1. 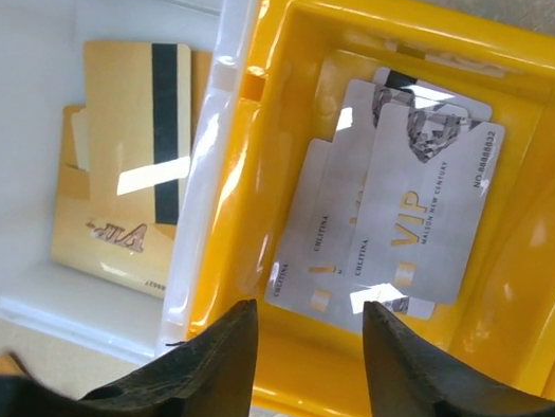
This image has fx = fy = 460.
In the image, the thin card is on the right.
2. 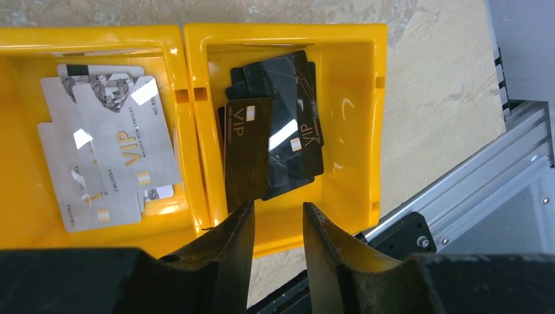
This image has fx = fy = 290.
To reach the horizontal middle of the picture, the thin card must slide right.
